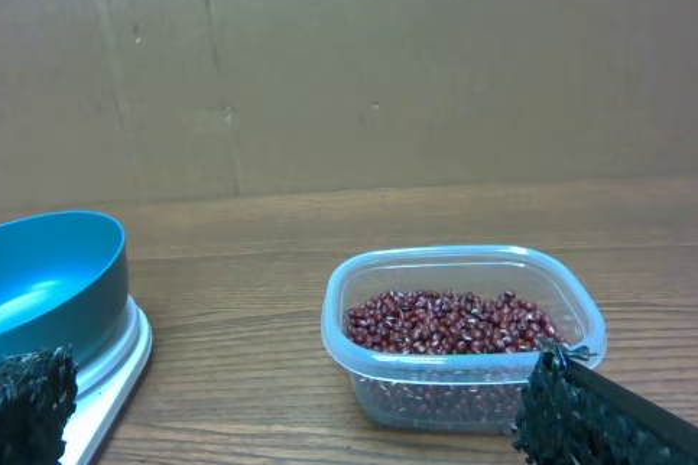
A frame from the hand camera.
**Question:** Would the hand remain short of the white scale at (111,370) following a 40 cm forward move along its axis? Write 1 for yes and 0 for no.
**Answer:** 0

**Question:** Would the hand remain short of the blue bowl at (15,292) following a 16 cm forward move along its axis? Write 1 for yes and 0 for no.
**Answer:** 1

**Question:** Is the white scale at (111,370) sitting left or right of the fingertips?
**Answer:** Left

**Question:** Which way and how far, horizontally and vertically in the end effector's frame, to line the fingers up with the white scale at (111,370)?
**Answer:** Left by 13.8 cm, down by 17.4 cm

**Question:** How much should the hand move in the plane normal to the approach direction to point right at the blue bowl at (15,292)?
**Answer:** Left by 24.4 cm, down by 15.8 cm

